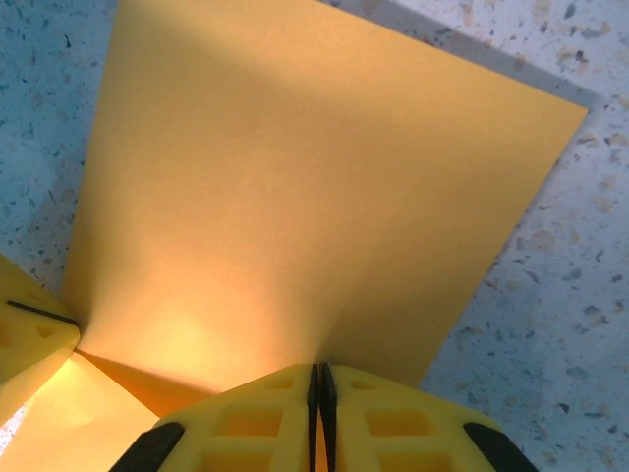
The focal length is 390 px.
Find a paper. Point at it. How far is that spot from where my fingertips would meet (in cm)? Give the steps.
Where the fingertips would meet: at (321, 383), depth ~ 9.3 cm
Paper: at (309, 184), depth ~ 8.7 cm
Ahead = object depth - fingertip depth = 8.7 - 9.3 = -0.6 cm
Right of the fingertips ~ -0.3 cm
Down from the fingertips ~ -4.7 cm
Straight-line distance = sqrt(ahead**2 + right**2 + down**2) = sqrt((-0.6)**2 + (-0.3)**2 + (-4.7)**2) = 4.7 cm
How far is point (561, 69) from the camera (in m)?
0.073
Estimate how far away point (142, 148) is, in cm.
9.7
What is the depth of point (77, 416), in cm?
11.4
